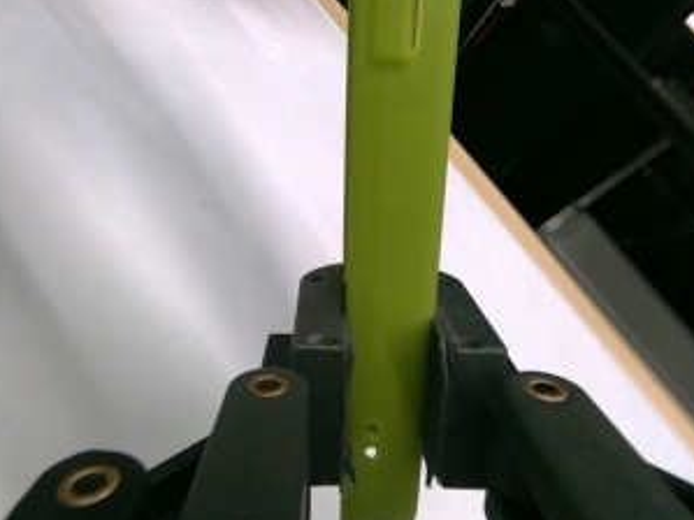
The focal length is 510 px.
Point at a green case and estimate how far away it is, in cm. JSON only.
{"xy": [405, 19], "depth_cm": 7.0}
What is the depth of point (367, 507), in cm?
9.1
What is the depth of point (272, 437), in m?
0.059
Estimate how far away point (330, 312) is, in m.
0.085
